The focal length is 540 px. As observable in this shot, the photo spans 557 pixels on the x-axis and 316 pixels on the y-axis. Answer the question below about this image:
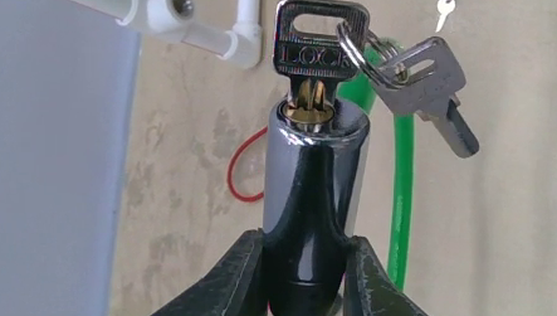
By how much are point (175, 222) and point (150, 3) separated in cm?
28.7

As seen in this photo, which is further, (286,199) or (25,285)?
(25,285)

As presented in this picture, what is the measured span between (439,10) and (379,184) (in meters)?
0.172

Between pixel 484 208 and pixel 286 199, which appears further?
pixel 484 208

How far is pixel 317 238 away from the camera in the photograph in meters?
0.117

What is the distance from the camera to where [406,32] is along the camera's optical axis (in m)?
0.510

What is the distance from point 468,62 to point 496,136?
0.240 feet

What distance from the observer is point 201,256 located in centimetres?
64.7

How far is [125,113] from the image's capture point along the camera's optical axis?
0.809 m

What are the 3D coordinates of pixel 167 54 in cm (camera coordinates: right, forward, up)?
(-14.6, 74.8, 13.9)

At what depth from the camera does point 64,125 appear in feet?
2.450

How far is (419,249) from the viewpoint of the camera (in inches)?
18.40

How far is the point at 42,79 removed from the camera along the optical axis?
724 mm

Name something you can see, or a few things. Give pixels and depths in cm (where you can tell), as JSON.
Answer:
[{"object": "green cable lock", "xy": [308, 184]}, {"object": "silver key", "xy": [317, 39], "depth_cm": 10.3}]

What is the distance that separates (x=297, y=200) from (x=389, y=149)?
0.405 meters

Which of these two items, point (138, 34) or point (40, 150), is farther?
point (138, 34)

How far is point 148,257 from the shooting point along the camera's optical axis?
70.9cm

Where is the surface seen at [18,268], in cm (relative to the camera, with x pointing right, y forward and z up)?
(-31.7, 70.0, -13.6)
